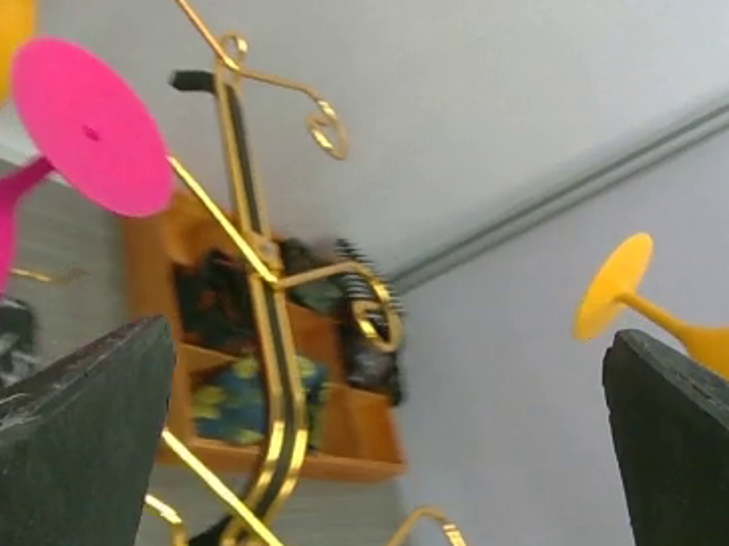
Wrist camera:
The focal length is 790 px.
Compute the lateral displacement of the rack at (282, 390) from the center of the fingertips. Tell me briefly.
About 48 millimeters to the left, I think.

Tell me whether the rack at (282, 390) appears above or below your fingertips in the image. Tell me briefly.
The rack at (282, 390) appears below the fingertips in the image.

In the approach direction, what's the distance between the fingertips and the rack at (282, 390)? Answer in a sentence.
The rack at (282, 390) is 84 millimeters ahead.

